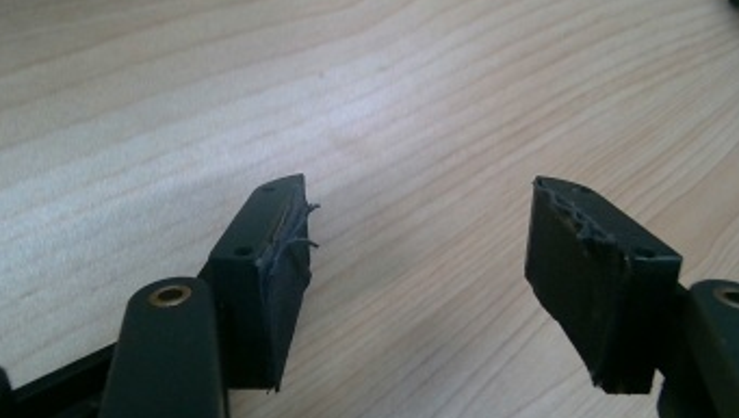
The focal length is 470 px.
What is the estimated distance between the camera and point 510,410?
0.12m

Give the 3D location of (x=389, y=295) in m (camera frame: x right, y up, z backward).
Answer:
(0.005, -0.022, -0.121)

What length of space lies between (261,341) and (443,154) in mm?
85

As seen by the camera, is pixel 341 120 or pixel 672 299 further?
pixel 341 120

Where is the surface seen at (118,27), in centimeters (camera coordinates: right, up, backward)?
(-6.2, 4.5, -11.5)

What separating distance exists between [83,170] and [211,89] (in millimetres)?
35

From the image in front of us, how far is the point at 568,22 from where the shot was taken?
177mm

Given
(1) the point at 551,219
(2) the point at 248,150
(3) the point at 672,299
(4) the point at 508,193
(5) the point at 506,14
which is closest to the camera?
(3) the point at 672,299

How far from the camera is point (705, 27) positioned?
8.29 inches

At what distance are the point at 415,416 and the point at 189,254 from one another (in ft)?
0.22

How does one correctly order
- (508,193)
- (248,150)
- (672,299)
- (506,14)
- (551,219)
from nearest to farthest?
(672,299) < (551,219) < (248,150) < (508,193) < (506,14)

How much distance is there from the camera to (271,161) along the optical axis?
120 millimetres

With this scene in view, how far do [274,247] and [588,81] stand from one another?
0.15m

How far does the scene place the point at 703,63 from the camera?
0.663 ft

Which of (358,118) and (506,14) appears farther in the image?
(506,14)

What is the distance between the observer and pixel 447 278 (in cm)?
12.8

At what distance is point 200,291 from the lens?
6.9cm

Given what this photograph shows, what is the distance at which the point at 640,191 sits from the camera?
0.17 m

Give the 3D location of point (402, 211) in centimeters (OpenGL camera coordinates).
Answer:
(0.9, -0.1, -12.9)

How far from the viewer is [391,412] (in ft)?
0.37

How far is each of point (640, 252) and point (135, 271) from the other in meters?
0.10

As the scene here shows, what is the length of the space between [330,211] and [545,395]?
0.254ft

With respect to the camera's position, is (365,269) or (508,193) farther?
(508,193)
